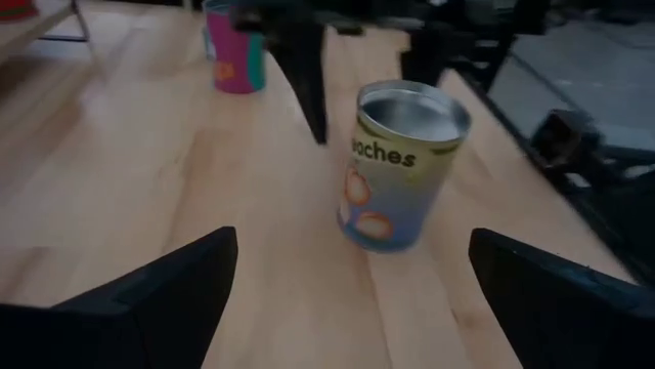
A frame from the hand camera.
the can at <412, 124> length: 0.113 meters
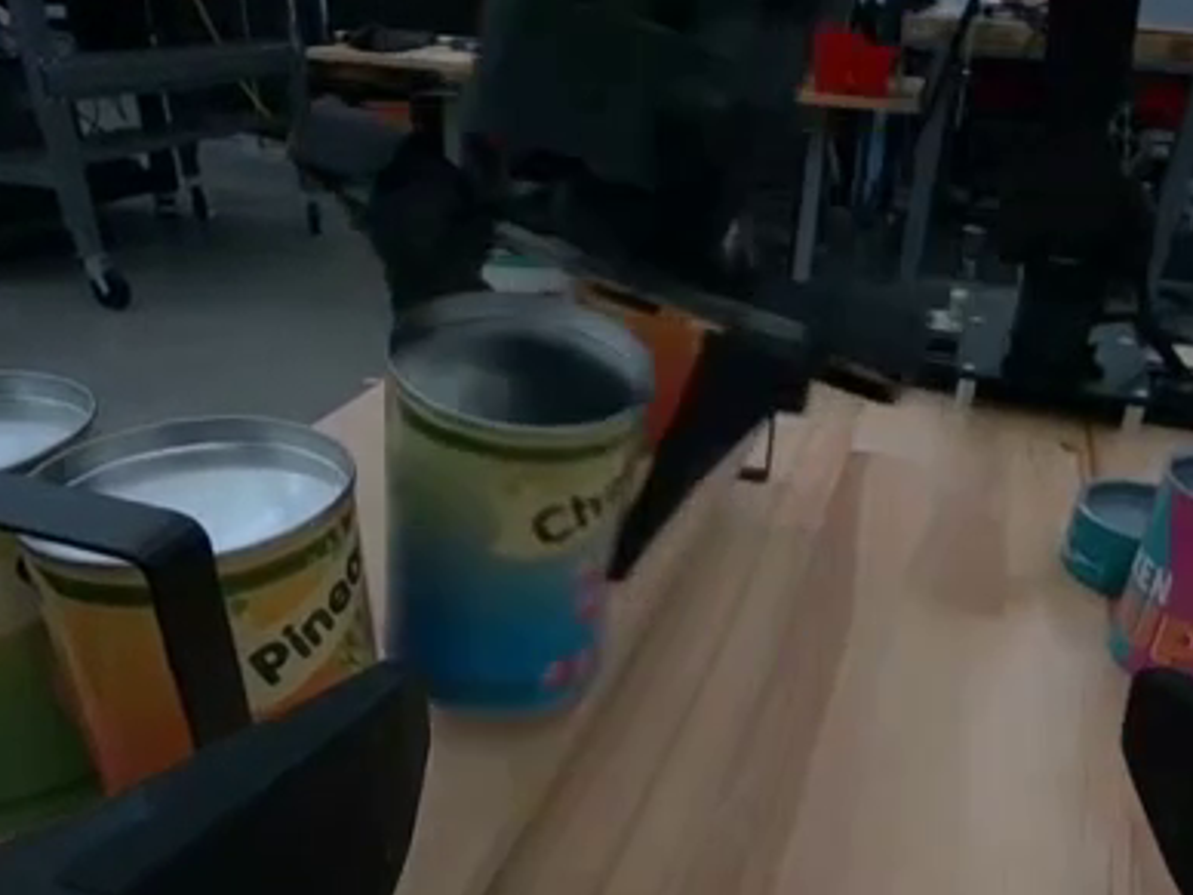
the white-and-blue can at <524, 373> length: 0.114 meters
